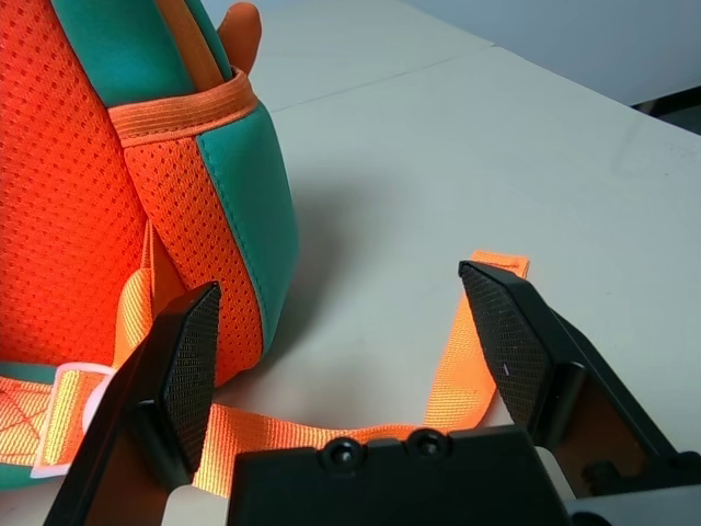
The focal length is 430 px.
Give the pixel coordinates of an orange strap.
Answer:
(460, 374)

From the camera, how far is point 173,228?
0.155 m

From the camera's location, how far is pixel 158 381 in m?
0.084

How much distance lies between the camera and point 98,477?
6.9 cm

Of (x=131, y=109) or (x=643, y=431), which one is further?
(x=131, y=109)

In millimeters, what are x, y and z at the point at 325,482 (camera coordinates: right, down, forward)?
(-3, 32, 62)

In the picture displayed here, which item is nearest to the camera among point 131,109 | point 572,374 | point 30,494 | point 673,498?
point 673,498

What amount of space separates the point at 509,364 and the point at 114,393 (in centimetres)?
8.8

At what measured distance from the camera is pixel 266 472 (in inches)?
2.53

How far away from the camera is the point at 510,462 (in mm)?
63

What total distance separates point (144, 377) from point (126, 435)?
0.011 meters

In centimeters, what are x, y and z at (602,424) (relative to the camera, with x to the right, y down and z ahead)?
(4.9, 3.1, 8.0)

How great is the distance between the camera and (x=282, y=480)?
63mm

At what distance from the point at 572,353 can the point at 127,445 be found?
8.8 centimetres

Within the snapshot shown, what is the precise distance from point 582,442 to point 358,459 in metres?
0.052

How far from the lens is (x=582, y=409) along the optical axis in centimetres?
8.7

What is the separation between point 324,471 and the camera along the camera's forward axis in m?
0.063

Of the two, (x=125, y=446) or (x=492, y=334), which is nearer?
(x=125, y=446)
